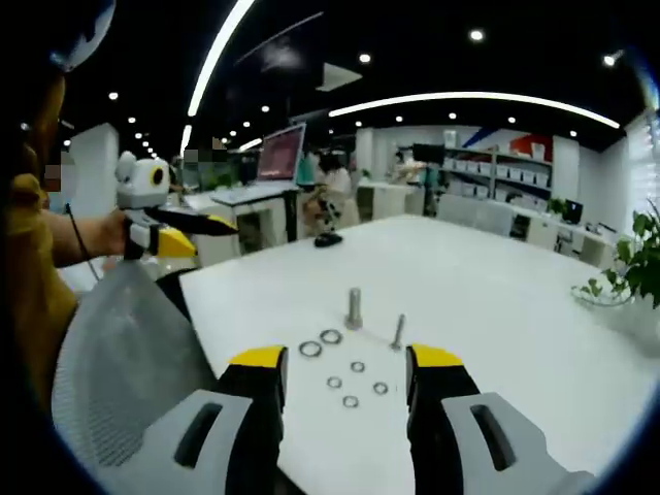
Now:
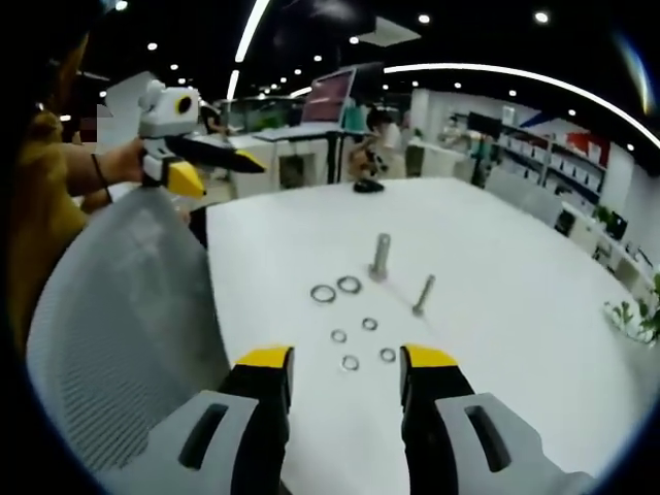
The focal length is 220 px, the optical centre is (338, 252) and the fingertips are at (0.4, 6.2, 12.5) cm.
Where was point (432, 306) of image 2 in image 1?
[409, 340]
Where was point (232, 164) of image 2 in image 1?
[208, 230]
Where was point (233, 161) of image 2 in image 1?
[208, 227]
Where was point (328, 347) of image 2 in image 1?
[326, 393]
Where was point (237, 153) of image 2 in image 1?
[210, 218]
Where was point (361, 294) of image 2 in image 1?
[343, 343]
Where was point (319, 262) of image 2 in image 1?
[298, 319]
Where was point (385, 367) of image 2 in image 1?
[380, 398]
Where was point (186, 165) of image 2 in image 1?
[173, 230]
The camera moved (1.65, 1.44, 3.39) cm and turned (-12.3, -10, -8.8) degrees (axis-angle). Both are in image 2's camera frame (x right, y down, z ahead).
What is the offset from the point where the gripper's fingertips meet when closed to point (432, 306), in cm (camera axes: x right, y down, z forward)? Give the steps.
In image 1: (409, 340)
Lens distortion: small
With the camera's turn undone = (409, 340) rotated by (12.3, 10, 8.8) degrees = (437, 305)
Parallax in x = 437 − 432 = 5 px, too small to triangulate
Estimated depth ≈ 27.0 cm
Right of the camera ≈ 12.7 cm
Down from the camera ≈ 7.3 cm
From the fingertips = (right, down, depth) − fingertips = (12.7, 7.3, 27.0) − (0.4, 6.2, 12.5) = (12.3, 1.1, 14.5) cm
Would closing now pinch that exact spot? no
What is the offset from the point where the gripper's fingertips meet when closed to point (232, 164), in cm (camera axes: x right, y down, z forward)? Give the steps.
In image 1: (208, 230)
Lens distortion: noticeable, but triangulation still works here
With the camera's turn undone = (208, 230) rotated by (12.3, 10, 8.8) degrees = (258, 168)
Parallax in x = 258 − 232 = 26 px
Pixels from centre = 258 − 338 = -80 px
Depth = (focal length × move right − pixels from centre × move ahead) ÷ parallax = (220 × 1.65 − (-80) × 3.39) ÷ 26 = (363 − (-271.2)) ÷ 26 = 634.2 ÷ 26 = 24.4 cm
Right of the camera ≈ -13.6 cm
Down from the camera ≈ -11.4 cm
From the fingertips = (right, down, depth) − fingertips = (-13.6, -11.4, 24.4) − (0.4, 6.2, 12.5) = (-14.0, -17.6, 11.9) cm
Would closing now pinch that exact spot? no
